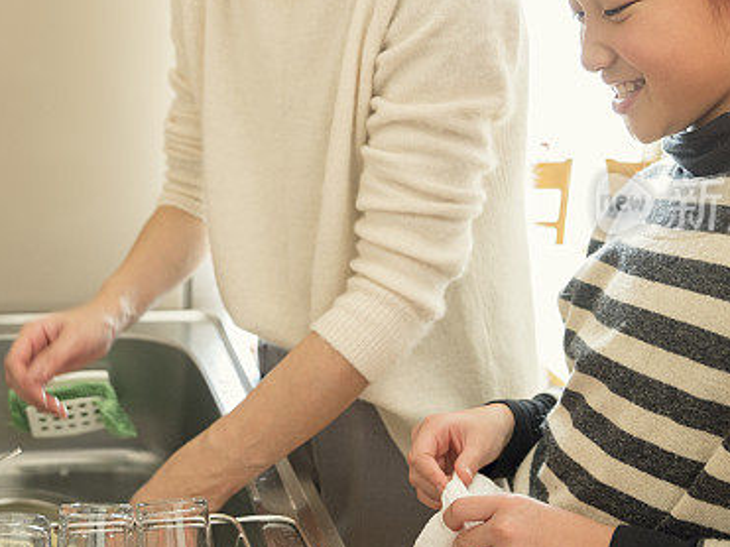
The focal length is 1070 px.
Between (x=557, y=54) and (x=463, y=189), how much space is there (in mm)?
1470

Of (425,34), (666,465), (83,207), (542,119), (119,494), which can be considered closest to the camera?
(666,465)

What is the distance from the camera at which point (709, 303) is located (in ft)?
2.35

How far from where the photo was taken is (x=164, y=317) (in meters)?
1.55

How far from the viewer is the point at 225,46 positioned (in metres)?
1.11

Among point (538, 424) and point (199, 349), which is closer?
point (538, 424)

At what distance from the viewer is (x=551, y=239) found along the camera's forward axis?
2.48m

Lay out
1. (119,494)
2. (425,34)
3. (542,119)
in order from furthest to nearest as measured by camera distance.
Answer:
(542,119) > (119,494) > (425,34)

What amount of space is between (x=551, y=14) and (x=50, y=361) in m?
1.54

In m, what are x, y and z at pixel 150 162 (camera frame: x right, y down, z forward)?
(-0.32, -0.17, 1.59)

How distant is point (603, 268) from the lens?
2.75 feet

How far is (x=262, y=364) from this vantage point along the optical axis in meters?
1.34

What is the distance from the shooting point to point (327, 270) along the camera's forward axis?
1042mm

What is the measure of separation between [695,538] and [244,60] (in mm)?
630

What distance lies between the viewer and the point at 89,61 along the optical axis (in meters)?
1.52

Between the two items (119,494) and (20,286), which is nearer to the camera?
(119,494)

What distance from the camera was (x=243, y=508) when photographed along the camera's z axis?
107cm

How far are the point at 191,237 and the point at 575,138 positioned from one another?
1322 millimetres

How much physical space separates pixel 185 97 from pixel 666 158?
0.59m

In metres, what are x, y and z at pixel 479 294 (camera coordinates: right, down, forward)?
(0.11, 0.02, 1.06)

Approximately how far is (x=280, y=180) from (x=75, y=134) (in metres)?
0.58

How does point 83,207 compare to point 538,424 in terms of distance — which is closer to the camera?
point 538,424

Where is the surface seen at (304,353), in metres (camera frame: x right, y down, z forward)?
(-0.05, 0.07, 0.95)
